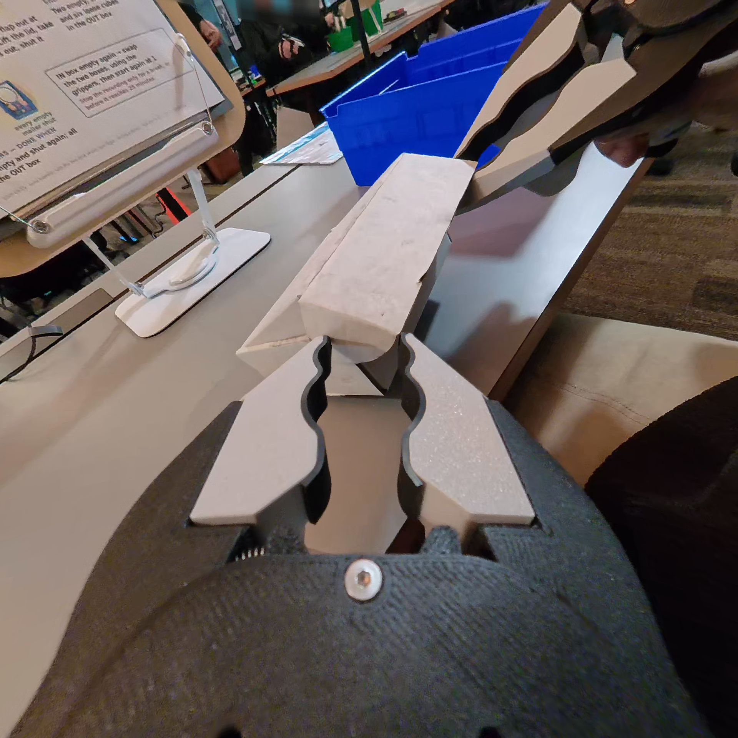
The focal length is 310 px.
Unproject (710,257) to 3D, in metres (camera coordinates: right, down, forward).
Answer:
(1.160, -0.380, 1.053)

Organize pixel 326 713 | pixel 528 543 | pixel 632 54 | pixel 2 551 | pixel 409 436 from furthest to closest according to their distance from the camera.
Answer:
pixel 2 551
pixel 632 54
pixel 409 436
pixel 528 543
pixel 326 713

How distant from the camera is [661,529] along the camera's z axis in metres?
0.14

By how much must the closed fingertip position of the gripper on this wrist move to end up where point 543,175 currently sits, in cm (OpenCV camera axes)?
(10.3, -10.0, 3.0)

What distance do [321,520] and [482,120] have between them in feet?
0.87

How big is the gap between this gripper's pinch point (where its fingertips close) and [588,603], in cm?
12.0

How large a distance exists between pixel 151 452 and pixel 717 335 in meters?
1.35

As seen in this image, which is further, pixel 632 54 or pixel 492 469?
pixel 632 54

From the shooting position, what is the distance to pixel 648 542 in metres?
0.14

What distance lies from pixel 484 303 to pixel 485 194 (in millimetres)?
78

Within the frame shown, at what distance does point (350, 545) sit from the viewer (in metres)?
0.17

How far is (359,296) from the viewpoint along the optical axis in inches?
5.62

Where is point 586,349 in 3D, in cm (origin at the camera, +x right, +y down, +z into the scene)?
(20.0, -1.8, 28.4)

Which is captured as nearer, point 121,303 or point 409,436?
point 409,436

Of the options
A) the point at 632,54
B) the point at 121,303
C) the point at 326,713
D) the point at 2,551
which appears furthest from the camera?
the point at 121,303

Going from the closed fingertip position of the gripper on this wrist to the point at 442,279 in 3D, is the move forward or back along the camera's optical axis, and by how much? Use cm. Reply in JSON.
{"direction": "forward", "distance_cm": 12.7}

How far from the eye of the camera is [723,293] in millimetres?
960

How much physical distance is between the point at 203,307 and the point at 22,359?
32.9 cm

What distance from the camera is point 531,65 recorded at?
178 mm

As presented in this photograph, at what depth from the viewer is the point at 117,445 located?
10.92 inches

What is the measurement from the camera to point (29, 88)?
27.0 cm

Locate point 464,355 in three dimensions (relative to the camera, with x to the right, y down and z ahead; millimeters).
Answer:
(68, -10, 220)

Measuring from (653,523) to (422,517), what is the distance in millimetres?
149

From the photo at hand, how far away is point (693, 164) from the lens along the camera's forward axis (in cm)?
135.8

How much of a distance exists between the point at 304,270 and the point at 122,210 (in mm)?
275

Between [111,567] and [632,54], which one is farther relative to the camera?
[632,54]

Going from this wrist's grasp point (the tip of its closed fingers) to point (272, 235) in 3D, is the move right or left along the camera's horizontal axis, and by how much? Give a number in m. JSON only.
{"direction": "left", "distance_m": 0.146}
